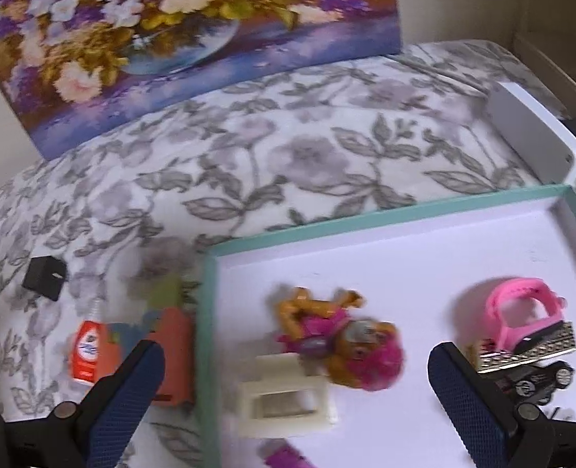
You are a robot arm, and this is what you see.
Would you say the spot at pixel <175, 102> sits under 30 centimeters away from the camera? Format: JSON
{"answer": false}
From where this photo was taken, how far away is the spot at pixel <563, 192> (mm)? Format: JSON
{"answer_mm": 186}
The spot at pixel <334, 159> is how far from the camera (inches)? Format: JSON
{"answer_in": 10.8}
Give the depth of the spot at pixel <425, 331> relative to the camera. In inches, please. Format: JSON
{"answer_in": 7.2}
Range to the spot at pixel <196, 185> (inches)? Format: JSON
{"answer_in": 11.6}
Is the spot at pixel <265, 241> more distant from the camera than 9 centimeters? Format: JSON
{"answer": true}
